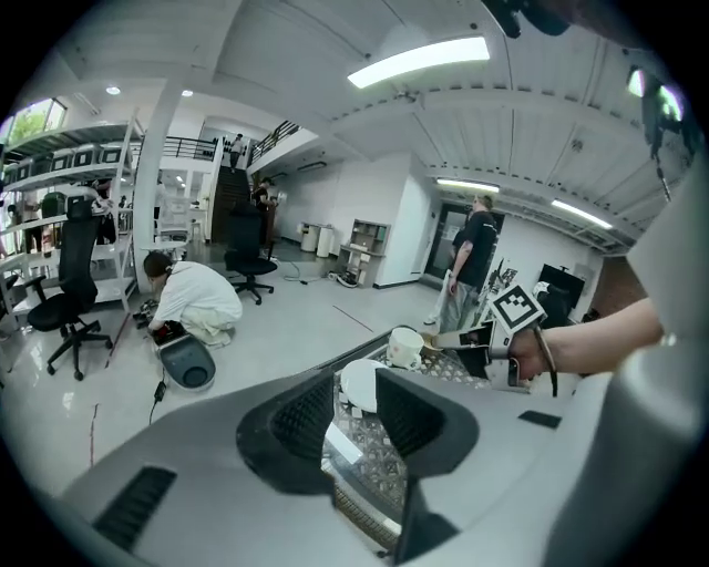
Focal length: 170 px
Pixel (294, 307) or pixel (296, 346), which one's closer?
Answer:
pixel (296, 346)
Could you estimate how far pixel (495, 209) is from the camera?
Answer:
331 centimetres
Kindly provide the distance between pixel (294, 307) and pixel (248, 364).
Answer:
100 centimetres
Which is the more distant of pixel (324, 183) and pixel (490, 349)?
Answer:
pixel (324, 183)
